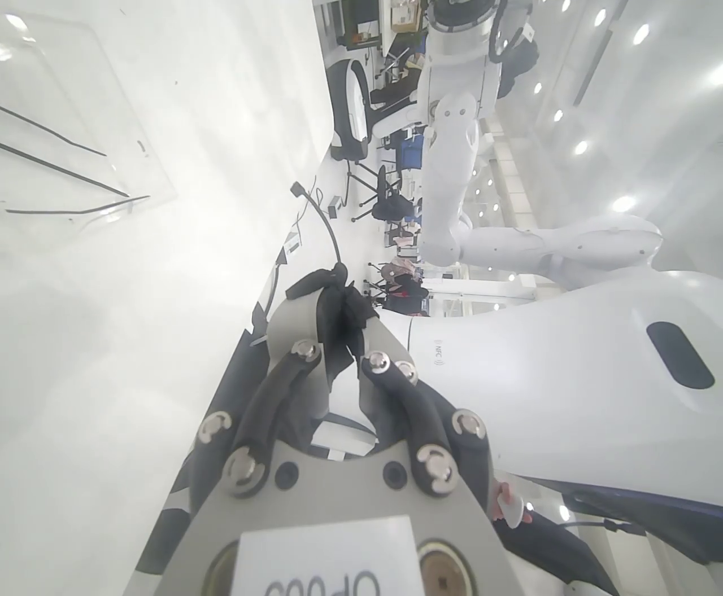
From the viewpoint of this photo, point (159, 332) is 8.9 inches away.
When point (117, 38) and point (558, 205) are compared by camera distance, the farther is point (558, 205).
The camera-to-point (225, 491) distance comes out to 2.2 inches.
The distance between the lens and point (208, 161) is 10.6 inches.
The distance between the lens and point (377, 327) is 4.3 inches.
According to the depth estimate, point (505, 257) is 18.2 inches from the camera.
